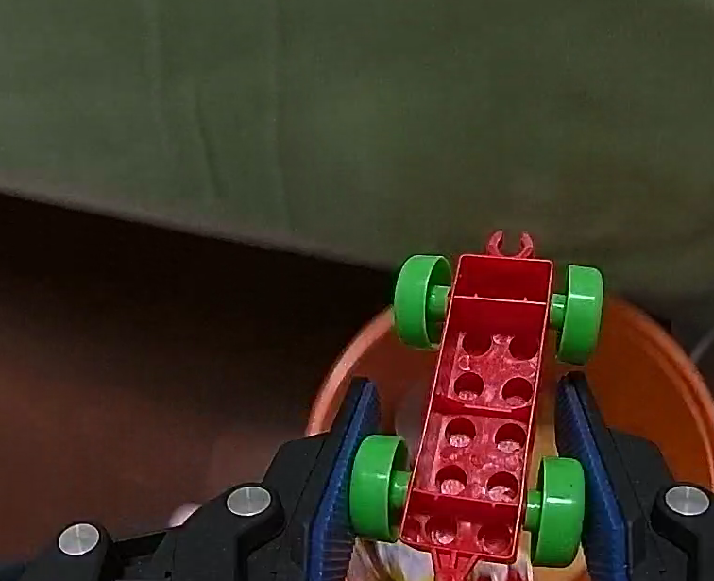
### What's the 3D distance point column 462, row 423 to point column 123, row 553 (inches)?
2.5 inches.

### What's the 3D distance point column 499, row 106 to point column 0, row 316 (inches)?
25.6 inches.

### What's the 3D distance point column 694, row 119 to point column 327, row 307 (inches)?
17.4 inches.

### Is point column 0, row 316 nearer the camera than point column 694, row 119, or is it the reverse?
Point column 694, row 119.

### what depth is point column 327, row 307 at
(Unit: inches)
23.7 inches.

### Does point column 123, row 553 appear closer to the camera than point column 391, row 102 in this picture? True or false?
True.

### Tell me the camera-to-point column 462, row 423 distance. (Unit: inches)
4.0 inches.

